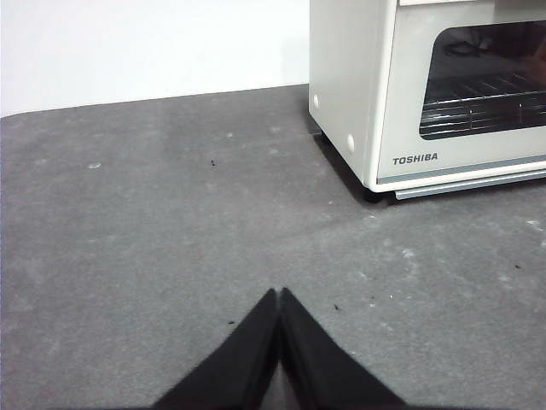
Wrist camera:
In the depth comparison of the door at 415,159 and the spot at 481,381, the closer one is the spot at 481,381.
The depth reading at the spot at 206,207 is 39.5 centimetres.
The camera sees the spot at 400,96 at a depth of 30.7 centimetres.
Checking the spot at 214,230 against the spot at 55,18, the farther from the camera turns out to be the spot at 55,18.
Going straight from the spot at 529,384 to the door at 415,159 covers 19.0 centimetres.
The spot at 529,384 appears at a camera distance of 22.2 centimetres.
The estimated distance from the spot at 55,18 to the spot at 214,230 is 49.7 centimetres.
